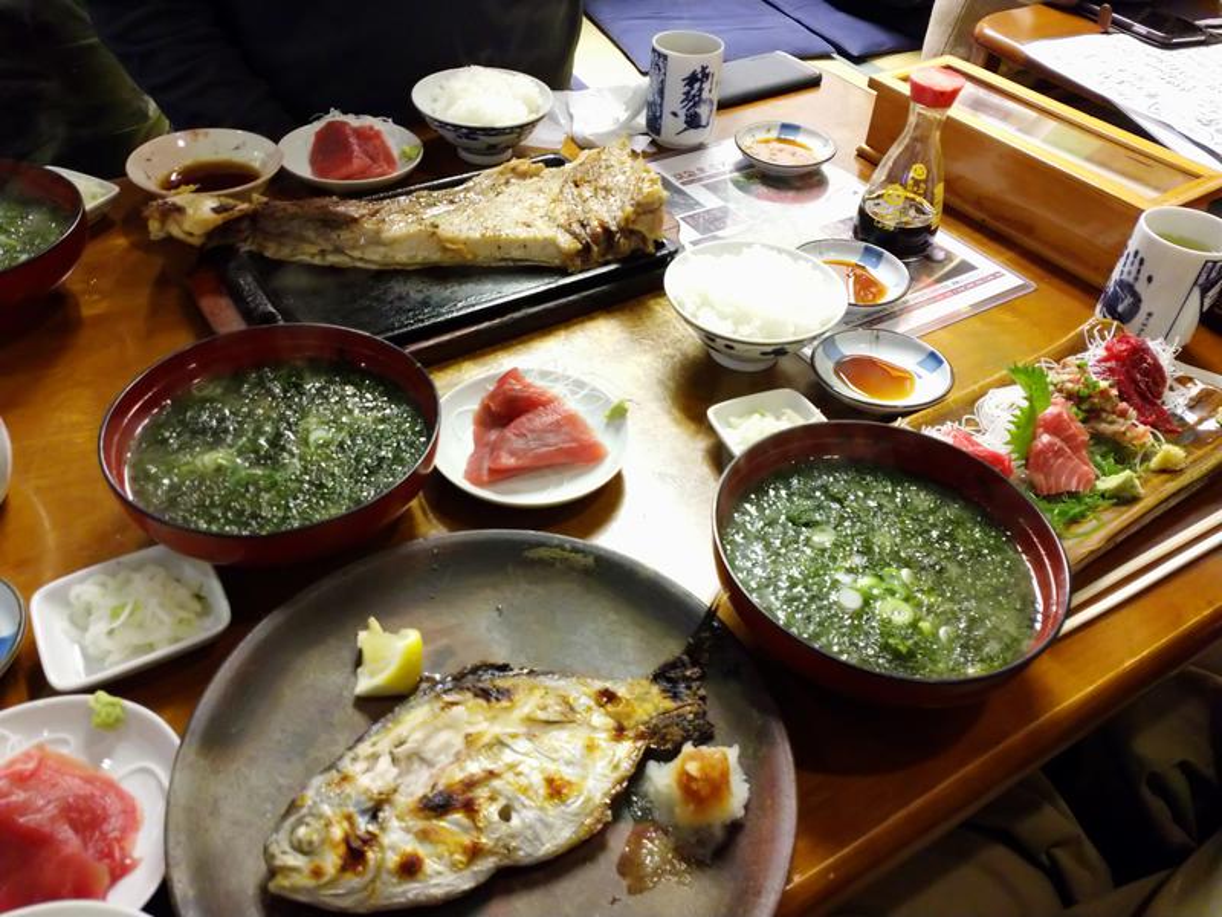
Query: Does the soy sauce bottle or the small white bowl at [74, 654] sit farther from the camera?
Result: soy sauce bottle
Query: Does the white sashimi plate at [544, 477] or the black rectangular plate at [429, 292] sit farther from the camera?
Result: black rectangular plate
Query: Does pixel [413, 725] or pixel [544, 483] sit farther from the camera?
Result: pixel [544, 483]
